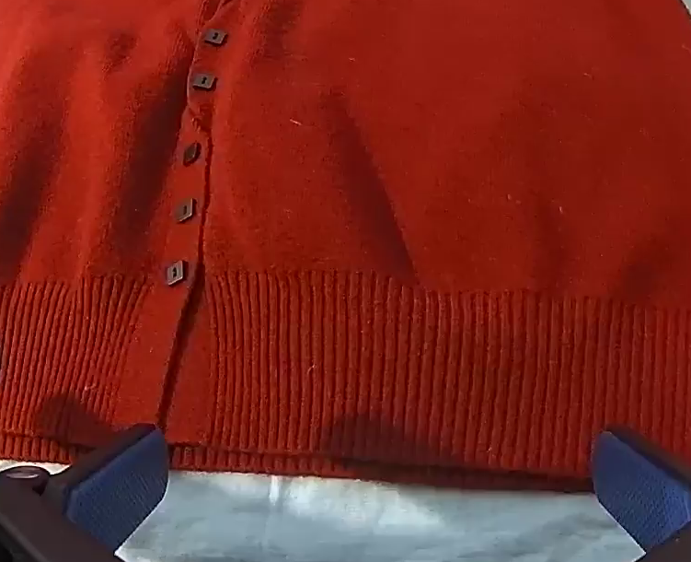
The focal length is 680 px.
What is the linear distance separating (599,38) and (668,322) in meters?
0.131

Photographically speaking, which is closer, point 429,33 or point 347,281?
point 347,281

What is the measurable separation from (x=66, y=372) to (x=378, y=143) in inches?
5.63

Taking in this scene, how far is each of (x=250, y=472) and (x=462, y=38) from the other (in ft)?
0.624

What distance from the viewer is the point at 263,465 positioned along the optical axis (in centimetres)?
20.7

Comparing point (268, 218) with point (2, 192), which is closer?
point (268, 218)

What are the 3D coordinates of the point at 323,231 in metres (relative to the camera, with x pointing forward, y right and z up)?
(0.234, -0.008, 0.017)

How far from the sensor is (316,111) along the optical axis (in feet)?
0.866

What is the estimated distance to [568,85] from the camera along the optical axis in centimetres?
24.7

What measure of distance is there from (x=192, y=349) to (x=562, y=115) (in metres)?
0.157

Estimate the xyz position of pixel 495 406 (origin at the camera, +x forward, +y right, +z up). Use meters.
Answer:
(0.196, 0.044, -0.037)

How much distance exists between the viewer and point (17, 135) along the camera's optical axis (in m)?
0.296

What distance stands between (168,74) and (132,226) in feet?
0.265

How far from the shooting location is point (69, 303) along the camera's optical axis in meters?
0.248

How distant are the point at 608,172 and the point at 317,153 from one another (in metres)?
0.106

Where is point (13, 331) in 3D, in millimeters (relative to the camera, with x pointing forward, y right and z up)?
(248, -131, -20)

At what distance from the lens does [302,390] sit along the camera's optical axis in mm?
214

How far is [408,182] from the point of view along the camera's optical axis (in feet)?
0.786

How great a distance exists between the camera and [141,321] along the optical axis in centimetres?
23.8

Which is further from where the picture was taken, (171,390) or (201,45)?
(201,45)

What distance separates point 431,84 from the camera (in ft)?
0.859
